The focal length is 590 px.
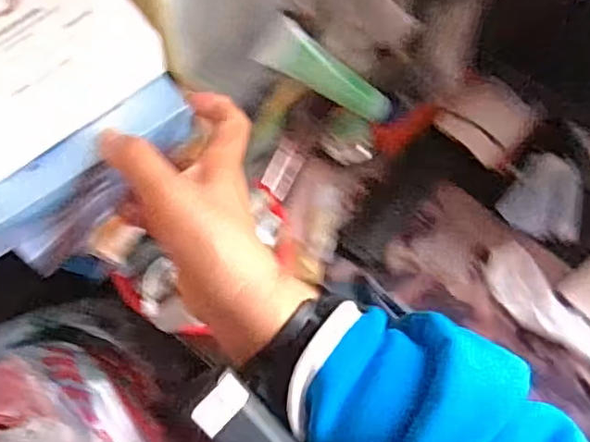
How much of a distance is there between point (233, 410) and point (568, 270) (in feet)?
1.511

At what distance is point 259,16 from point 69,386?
38.8cm

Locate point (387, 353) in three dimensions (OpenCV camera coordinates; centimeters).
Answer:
(4.2, 6.2, 27.5)

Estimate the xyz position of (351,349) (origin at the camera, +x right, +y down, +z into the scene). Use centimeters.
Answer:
(2.5, 5.8, 26.5)

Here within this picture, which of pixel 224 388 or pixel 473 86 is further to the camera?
pixel 473 86

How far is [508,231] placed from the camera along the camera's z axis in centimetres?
62.4

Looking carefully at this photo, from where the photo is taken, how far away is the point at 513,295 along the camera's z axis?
603 mm

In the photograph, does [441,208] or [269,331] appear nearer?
[269,331]

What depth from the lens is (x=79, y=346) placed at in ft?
2.104

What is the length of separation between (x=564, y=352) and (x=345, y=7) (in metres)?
0.390

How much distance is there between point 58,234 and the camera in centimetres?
31.3

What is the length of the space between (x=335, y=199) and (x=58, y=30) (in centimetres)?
40.6

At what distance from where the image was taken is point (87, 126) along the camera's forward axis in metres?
0.296

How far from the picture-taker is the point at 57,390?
1.721 ft

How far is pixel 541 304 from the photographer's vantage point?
59.5cm

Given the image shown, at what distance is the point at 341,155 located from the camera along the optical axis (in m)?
0.637

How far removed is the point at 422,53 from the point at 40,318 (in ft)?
1.606

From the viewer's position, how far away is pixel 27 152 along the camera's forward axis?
0.283 meters

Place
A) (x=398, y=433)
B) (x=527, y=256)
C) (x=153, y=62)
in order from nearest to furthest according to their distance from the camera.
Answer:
(x=398, y=433) → (x=153, y=62) → (x=527, y=256)

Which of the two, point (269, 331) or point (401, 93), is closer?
point (269, 331)

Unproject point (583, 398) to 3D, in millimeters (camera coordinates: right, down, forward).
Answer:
(269, 168, 577)

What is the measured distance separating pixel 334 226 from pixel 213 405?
14.85 inches

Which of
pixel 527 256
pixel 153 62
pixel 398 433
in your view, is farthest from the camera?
pixel 527 256
